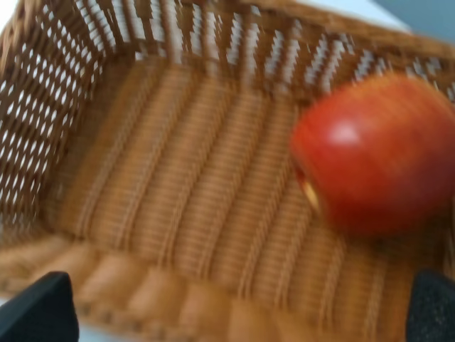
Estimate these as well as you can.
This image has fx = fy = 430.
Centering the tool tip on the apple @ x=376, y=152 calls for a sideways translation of 72 millimeters to the right.
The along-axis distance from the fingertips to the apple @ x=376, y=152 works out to 96 millimeters.
